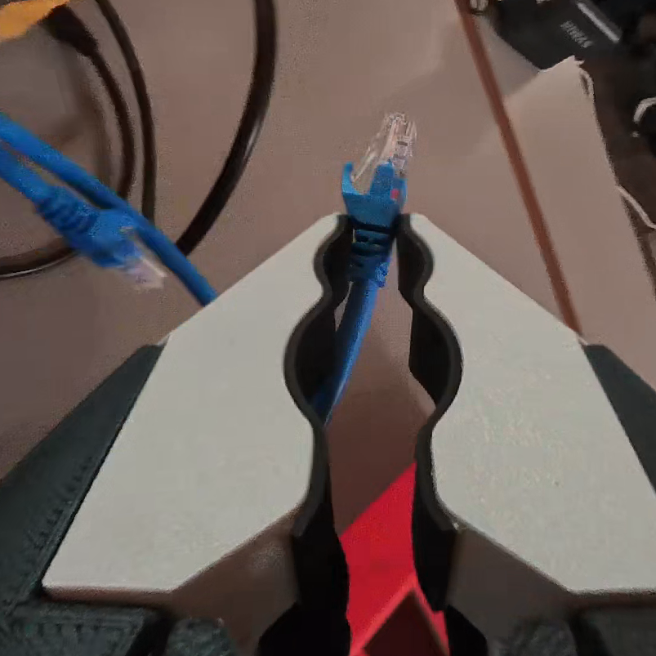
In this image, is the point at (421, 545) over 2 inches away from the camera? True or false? true
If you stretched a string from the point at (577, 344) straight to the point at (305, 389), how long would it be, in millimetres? roughly 41 millimetres
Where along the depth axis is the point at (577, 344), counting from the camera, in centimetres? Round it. roughly 9 centimetres
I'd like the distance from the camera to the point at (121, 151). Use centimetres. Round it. roughly 36 centimetres
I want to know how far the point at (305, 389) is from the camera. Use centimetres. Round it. roughly 10 centimetres
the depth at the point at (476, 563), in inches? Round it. roughly 3 inches
